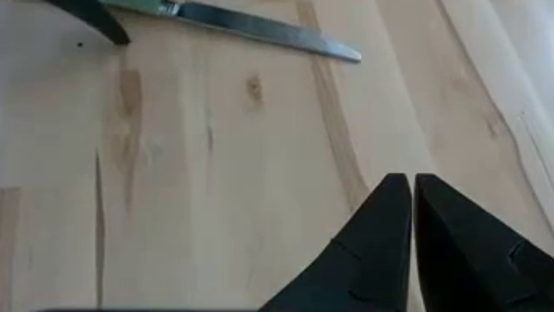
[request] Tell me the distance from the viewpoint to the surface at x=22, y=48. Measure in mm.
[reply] 316 mm from the camera.
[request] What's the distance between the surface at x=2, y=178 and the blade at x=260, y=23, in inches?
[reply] About 6.3 in.
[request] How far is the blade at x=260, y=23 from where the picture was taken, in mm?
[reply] I'd say 333 mm.
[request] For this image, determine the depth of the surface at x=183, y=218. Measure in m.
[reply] 0.272 m or so.
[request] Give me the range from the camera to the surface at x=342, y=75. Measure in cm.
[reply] Maybe 32.1 cm.
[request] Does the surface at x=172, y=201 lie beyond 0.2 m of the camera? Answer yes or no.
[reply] Yes
